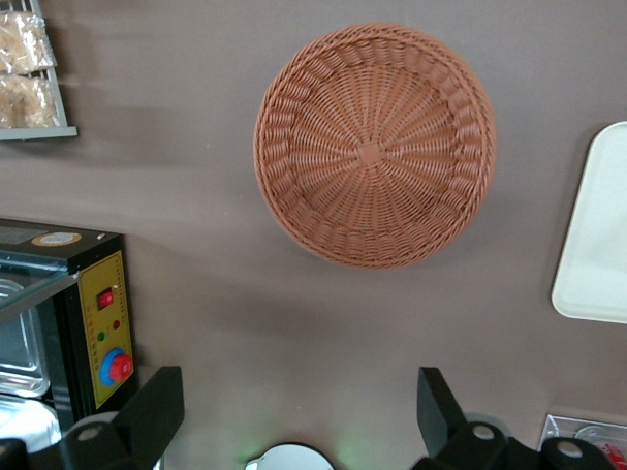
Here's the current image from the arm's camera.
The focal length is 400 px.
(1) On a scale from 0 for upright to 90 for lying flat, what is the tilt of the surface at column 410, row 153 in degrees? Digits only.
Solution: 88
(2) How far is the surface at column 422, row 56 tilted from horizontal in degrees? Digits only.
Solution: 65
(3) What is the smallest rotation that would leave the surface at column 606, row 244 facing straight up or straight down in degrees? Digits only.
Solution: 0
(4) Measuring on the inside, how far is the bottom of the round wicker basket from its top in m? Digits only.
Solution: 0.045
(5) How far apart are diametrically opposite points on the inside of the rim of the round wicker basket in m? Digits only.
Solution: 0.273
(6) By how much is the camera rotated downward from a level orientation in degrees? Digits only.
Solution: 69
